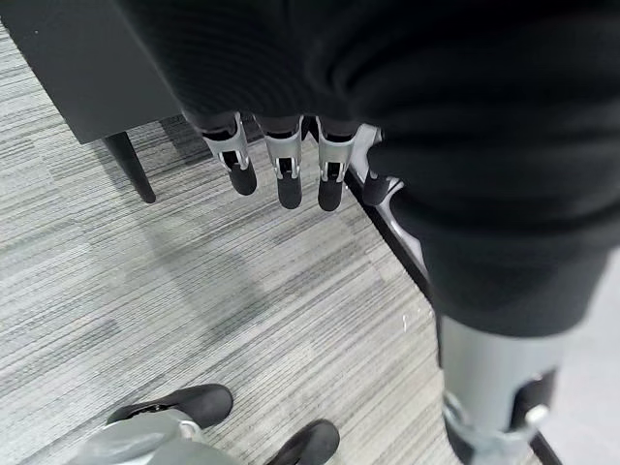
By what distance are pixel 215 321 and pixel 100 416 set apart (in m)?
0.23

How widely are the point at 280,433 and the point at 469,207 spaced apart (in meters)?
0.63

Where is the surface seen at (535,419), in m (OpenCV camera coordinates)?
(0.064, 0.049, 0.089)

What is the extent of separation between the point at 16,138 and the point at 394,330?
0.90 m

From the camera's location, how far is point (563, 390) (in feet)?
1.90

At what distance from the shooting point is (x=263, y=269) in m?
0.67

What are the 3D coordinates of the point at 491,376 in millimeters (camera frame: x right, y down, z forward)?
(48, 34, 83)

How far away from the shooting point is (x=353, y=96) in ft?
0.21

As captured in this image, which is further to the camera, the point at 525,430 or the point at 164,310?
the point at 164,310

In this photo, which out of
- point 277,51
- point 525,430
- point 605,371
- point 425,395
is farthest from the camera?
point 425,395

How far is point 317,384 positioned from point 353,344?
11.5cm

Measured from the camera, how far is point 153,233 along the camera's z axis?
0.62 m

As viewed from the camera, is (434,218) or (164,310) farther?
(164,310)

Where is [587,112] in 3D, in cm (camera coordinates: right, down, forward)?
(4.0, -2.0, 4.5)

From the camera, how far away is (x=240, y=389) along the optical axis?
580 mm

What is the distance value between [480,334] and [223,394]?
0.57 metres

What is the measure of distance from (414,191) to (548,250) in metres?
0.03

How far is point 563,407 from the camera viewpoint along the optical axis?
59.1cm

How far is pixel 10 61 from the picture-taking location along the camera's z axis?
0.65m

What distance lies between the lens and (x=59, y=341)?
525 millimetres

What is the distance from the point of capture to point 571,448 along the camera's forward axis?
24.27 inches

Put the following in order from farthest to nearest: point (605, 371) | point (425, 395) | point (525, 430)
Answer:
point (425, 395) → point (605, 371) → point (525, 430)

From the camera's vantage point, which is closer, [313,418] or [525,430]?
[525,430]
